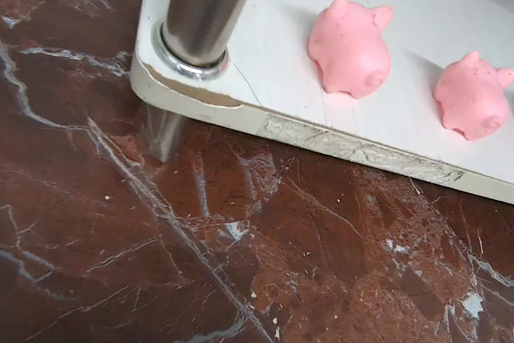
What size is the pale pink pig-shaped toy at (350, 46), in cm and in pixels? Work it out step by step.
Actual span ≈ 3.6 cm
Edge pixels: (309, 38), (388, 54)
Apparent span = √((388 - 309)² + (54 - 38)²) = 81 px
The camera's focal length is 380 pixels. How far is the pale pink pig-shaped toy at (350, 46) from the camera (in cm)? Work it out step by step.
Depth = focal length · actual span / apparent span = 380 · 3.6 / 81 = 16.9 cm
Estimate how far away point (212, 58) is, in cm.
14.4
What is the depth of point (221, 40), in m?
0.138
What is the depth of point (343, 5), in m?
0.162
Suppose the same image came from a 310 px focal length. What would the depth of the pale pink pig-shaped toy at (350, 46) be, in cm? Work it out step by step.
Depth = focal length · actual span / apparent span = 310 · 3.6 / 81 = 13.8 cm
